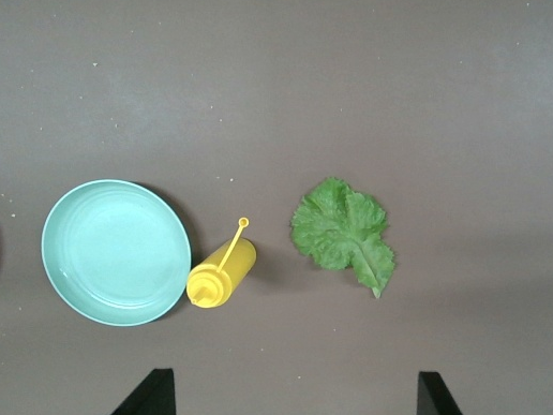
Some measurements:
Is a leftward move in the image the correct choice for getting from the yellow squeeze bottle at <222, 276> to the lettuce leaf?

No

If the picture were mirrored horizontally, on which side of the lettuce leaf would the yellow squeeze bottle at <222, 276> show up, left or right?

Right

